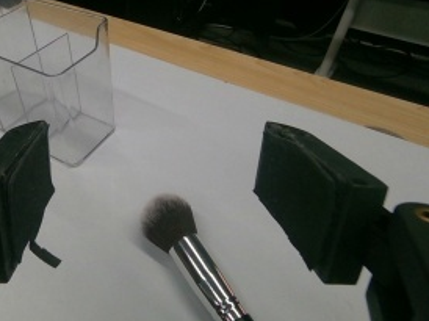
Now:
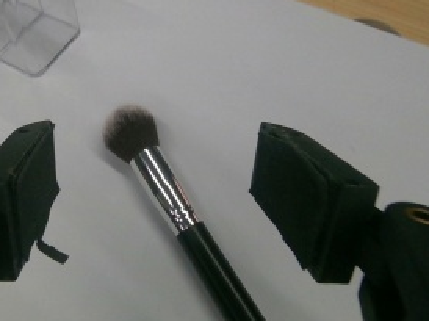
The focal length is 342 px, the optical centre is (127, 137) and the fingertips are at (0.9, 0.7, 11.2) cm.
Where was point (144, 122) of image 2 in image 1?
[183, 210]
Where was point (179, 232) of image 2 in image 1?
out of view
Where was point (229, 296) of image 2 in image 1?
out of view
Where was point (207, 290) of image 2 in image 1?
out of view
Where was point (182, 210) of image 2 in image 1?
[227, 301]
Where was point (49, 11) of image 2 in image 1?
[87, 112]
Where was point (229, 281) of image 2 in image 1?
out of view
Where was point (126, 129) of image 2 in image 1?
[165, 215]
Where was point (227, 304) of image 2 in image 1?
out of view
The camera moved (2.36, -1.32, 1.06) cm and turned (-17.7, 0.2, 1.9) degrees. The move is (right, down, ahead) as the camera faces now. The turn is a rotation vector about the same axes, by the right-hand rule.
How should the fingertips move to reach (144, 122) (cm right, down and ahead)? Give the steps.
Same point in image 1: (183, 210)
Lens distortion: small
Corrected for the turn = (183, 210) rotated by (17.7, -0.2, -1.9) degrees = (181, 101)
Parallax in x = 181 - 144 = 37 px
Pixels from centre = 181 - 127 = 54 px
Depth = (focal length * move right - pixels from centre * move ahead) / parallax = (342 * 2.36 - 54 * 1.06) / 37 = (807.12 - 57.24) / 37 = 749.88 / 37 = 20.3 cm
Right of the camera = (x - centre x) * depth / focal length = (144 - 127) * 20.3 / 342 = 1.0 cm
Down from the camera = (y - centre y) * depth / focal length = (122 - 137) * 20.3 / 342 = -0.9 cm
Offset = (right, down, depth) - fingertips = (1.0, -0.9, 20.3) - (0.9, 0.7, 11.2) = (0.1, -1.6, 9.1) cm
Between the fingers? no
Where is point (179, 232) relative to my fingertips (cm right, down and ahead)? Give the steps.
Same point in image 1: out of view, so can't triangulate
Depth by eye: about 17.7 cm
Right of the camera = (x - centre x) * depth / focal length = (179 - 127) * 17.7 / 342 = 2.7 cm
Down from the camera = (y - centre y) * depth / focal length = (232 - 137) * 17.7 / 342 = 4.9 cm
Offset = (right, down, depth) - fingertips = (2.7, 4.9, 17.7) - (0.9, 0.7, 11.2) = (1.8, 4.2, 6.5) cm
Between the fingers? no
